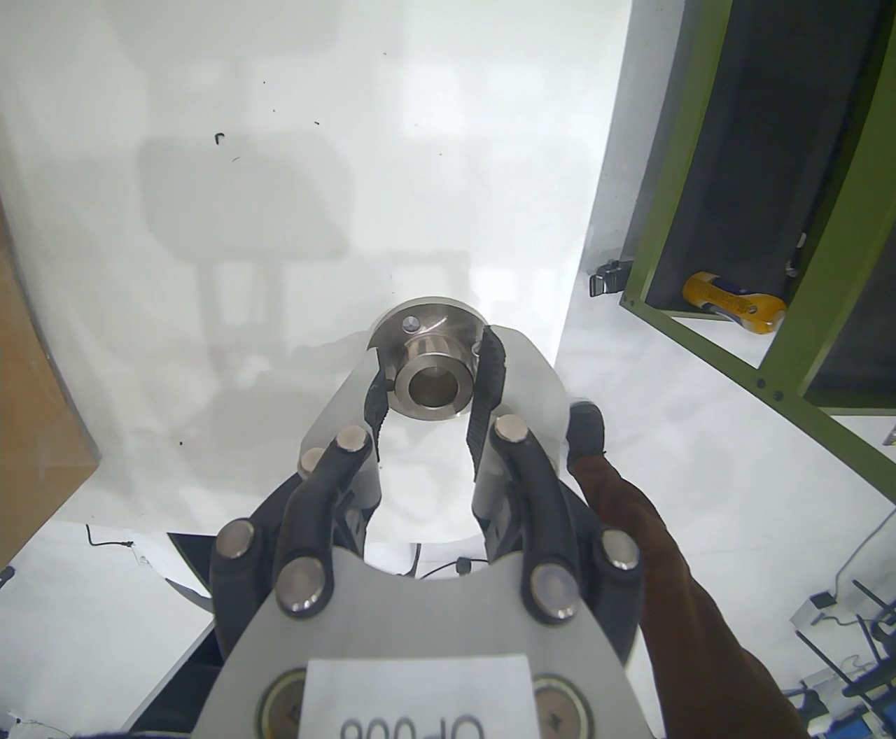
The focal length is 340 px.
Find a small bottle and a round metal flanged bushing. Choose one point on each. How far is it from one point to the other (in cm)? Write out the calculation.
Small bottle: at (757, 311), depth ≈ 50.8 cm
Round metal flanged bushing: at (424, 339), depth ≈ 12.7 cm
Difference in the image plane ≈ 53.9 cm
Depth difference = 50.8 − 12.7 = 38.1 cm
Distance = √(difference in the image plane² + depth difference²) = √(53.9² + 38.1²) = 66.0 cm
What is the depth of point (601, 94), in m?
0.101
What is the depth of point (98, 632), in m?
1.474
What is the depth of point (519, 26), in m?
0.093
